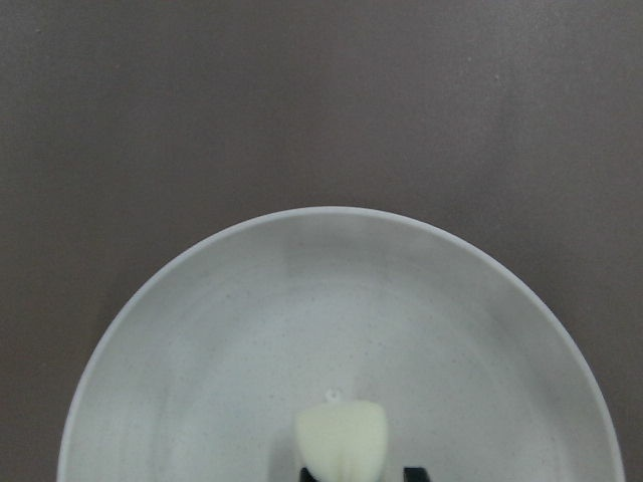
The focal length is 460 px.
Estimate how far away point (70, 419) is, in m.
0.170
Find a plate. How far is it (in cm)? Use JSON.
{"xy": [295, 306], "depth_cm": 19.6}
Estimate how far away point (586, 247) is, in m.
0.191
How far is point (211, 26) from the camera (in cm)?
22.2
